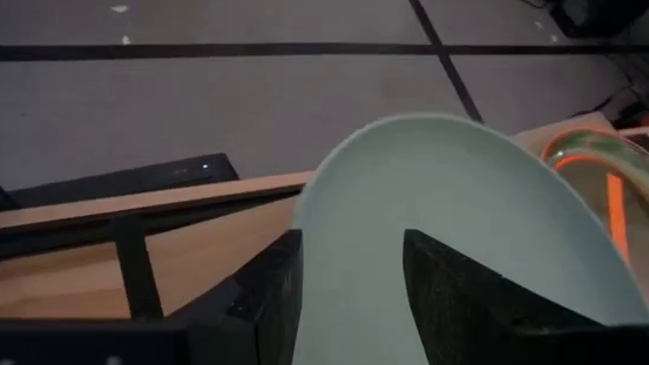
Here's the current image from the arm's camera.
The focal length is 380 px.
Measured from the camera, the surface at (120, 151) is 1.3 metres away.
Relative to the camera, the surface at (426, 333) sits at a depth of 0.1 metres.
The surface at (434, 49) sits 2.0 metres from the camera.
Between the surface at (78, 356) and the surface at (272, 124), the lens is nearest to the surface at (78, 356).
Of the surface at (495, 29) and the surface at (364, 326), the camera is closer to the surface at (364, 326).
